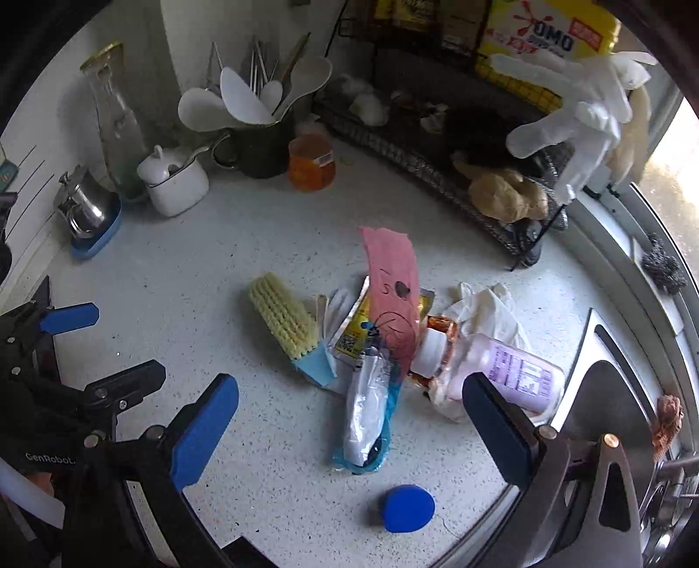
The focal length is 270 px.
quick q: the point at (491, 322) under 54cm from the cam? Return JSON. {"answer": true}
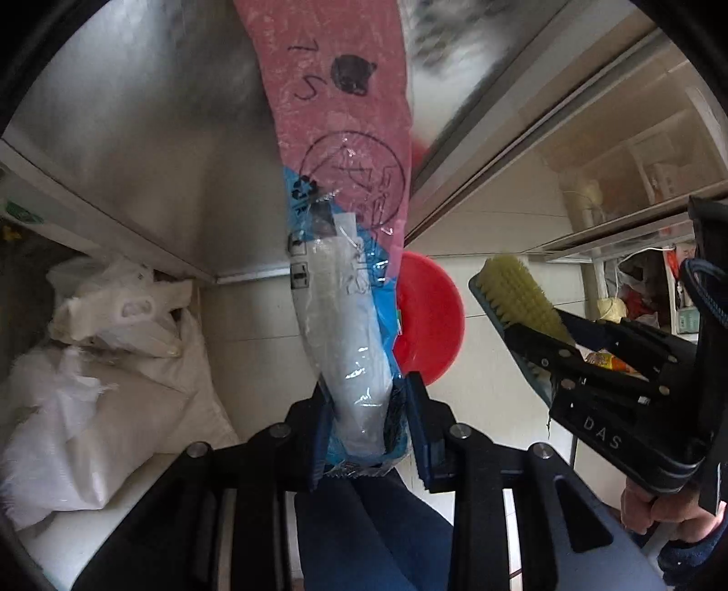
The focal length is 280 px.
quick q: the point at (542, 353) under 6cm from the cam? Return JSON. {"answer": false}
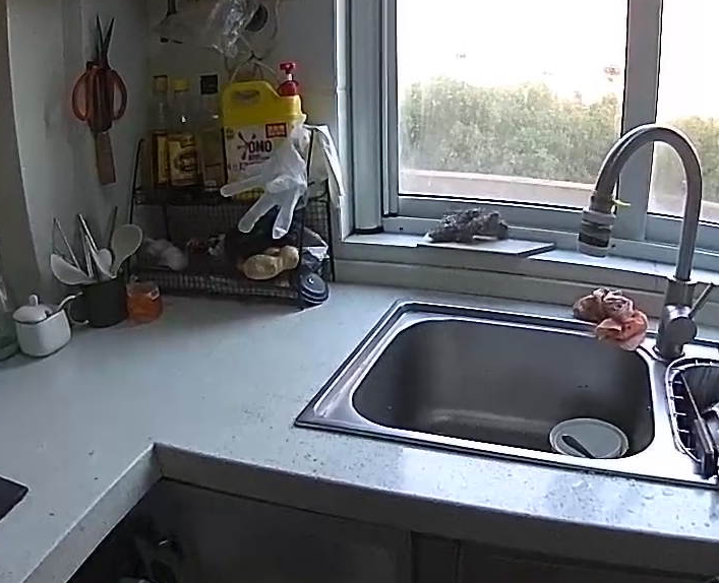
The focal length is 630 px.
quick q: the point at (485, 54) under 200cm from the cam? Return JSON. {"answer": true}
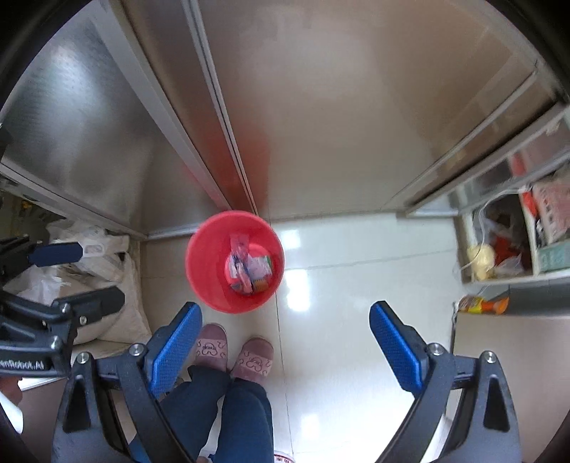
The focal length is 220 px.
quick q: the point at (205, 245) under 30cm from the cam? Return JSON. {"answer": false}
